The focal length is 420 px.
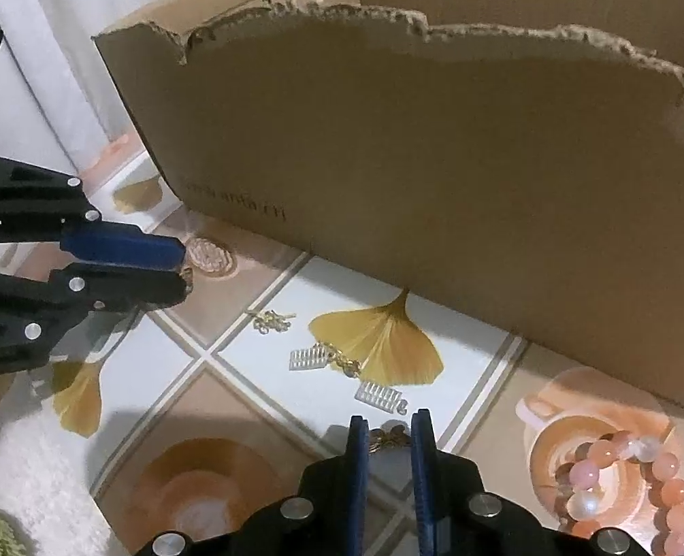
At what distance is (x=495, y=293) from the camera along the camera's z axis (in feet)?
0.43

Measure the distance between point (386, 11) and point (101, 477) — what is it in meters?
0.18

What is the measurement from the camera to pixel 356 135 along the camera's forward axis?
0.369 feet

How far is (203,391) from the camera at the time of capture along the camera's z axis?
0.15 m

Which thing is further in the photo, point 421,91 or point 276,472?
point 276,472

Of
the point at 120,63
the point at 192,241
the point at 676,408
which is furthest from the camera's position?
the point at 192,241

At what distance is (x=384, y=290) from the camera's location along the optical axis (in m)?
0.17

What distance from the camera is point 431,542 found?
0.221ft

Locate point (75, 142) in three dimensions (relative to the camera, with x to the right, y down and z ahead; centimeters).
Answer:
(-81.0, -42.9, 103.4)

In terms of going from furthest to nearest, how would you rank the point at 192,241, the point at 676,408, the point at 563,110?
the point at 192,241
the point at 676,408
the point at 563,110

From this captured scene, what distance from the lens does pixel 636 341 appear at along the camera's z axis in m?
0.10

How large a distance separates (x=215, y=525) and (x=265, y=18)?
152 millimetres

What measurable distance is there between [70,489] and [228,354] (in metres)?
0.10

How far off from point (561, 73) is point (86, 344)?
21.4 cm

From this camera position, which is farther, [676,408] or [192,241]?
[192,241]

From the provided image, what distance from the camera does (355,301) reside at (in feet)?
0.54

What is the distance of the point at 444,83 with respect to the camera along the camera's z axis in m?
0.08

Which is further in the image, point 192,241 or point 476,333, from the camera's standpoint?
point 192,241

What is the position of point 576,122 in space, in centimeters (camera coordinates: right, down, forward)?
(4.6, -3.3, 7.1)

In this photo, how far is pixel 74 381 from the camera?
0.17 meters

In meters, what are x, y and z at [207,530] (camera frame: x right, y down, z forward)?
(-0.048, 0.083, 0.117)

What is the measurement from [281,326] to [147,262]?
0.242 ft

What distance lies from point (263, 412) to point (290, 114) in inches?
3.93
